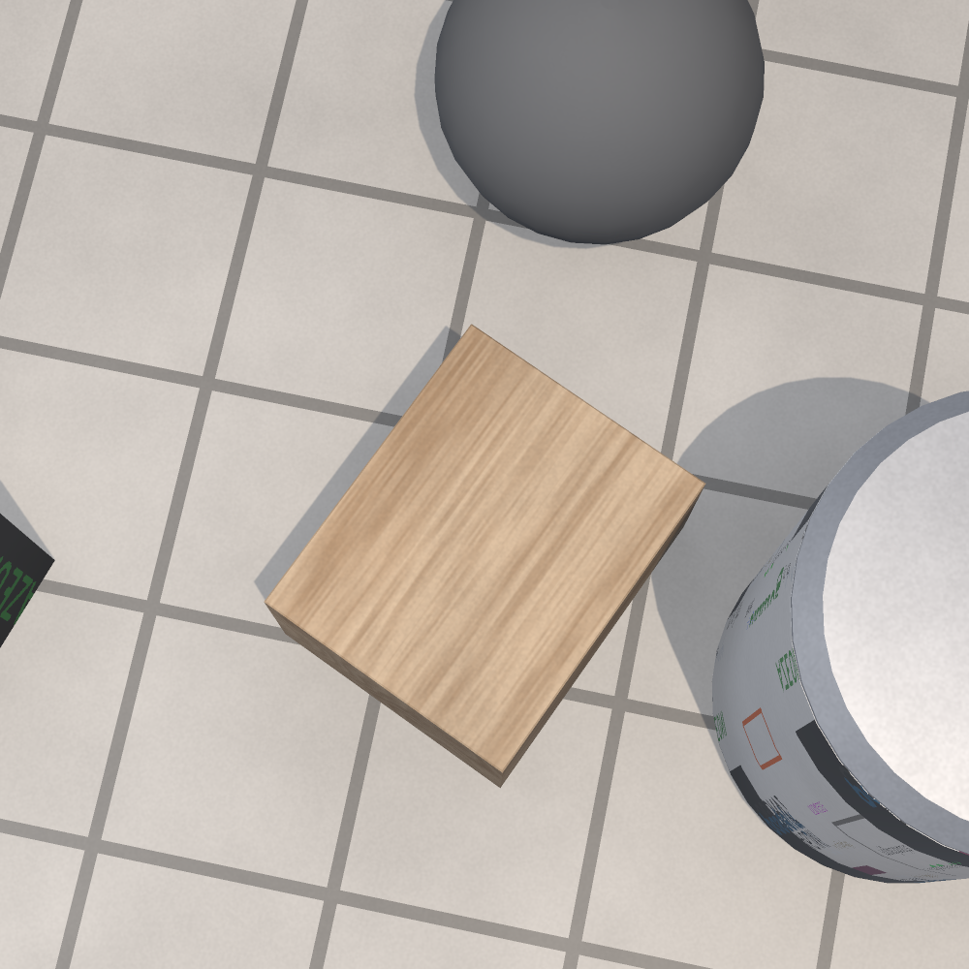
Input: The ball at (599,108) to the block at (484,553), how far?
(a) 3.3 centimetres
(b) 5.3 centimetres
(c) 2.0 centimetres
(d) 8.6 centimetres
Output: d
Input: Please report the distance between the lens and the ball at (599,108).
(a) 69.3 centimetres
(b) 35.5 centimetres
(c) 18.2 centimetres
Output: b
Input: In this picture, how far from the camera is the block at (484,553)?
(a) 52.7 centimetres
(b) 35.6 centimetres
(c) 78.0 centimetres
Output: b
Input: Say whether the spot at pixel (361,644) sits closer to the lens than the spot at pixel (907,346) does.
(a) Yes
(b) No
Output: a
